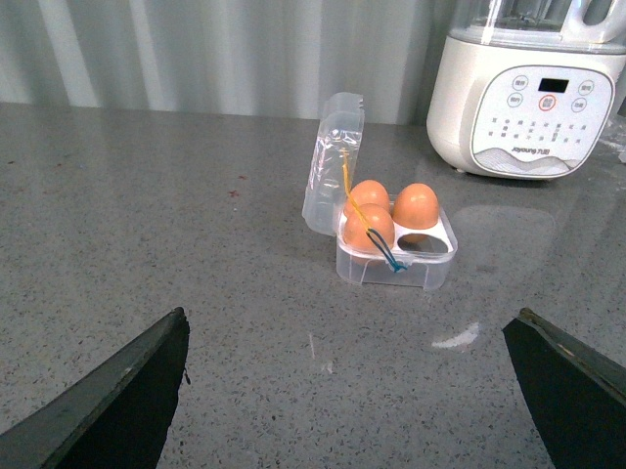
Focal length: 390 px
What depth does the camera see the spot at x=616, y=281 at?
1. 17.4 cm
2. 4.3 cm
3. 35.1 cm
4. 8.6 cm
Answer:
3.
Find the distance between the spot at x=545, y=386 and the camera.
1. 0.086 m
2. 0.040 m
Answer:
1.
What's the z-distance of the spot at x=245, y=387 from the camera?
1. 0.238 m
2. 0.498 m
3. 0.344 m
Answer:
1.
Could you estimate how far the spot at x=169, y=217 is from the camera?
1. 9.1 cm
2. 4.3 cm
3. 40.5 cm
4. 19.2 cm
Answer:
3.
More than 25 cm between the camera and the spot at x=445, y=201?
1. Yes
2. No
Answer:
1.
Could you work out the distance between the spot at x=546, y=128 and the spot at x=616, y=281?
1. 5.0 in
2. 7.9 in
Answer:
2.
